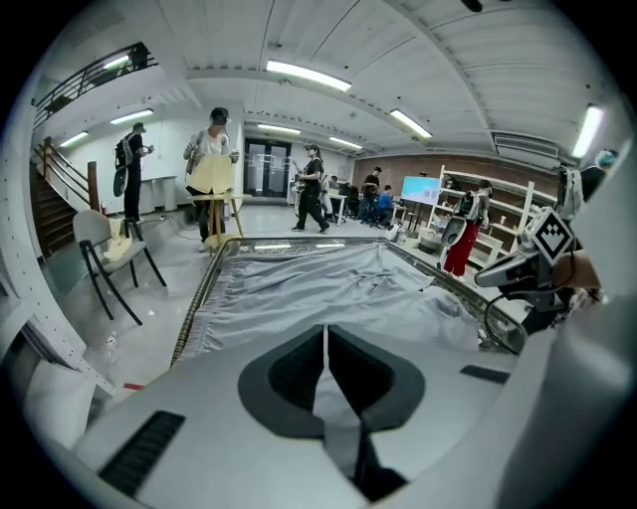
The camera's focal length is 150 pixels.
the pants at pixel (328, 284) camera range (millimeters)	277
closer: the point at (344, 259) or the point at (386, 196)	point at (344, 259)
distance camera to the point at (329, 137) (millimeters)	4227
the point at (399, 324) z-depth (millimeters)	198
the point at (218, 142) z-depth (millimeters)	1210
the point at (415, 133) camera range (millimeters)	2768
